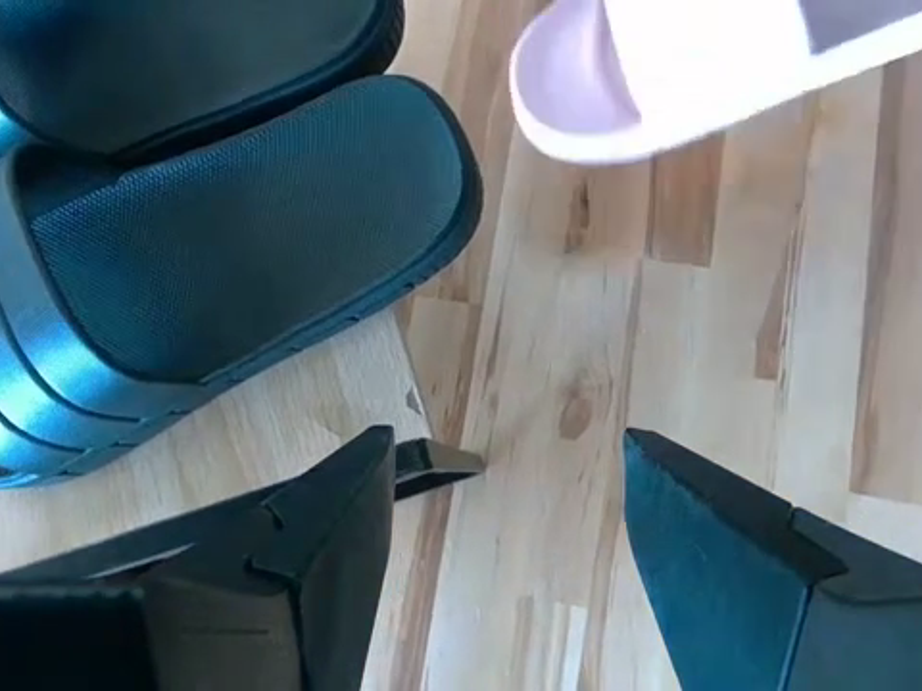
Give the along-axis distance from the fingertip plane to the black slide near (108, 288). Give it in centimetres. Round it. -> About 11 cm
Horizontal and vertical move so the jaws point at the black slide near (108, 288) (centimetres)? Round it. -> Left by 13 cm; up by 0 cm
